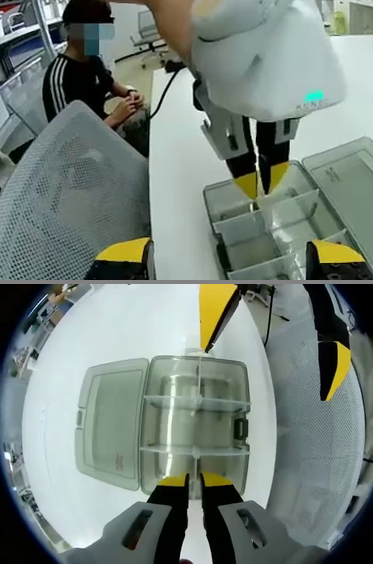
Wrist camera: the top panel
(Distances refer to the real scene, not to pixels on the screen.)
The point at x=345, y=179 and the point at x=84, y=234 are 32.6 cm apart.
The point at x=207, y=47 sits 8.1 cm from the camera.
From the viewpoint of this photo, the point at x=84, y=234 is 24.0 cm away.
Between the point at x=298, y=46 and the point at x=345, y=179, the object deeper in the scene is the point at x=345, y=179.
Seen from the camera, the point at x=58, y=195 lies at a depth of 23.9 cm.
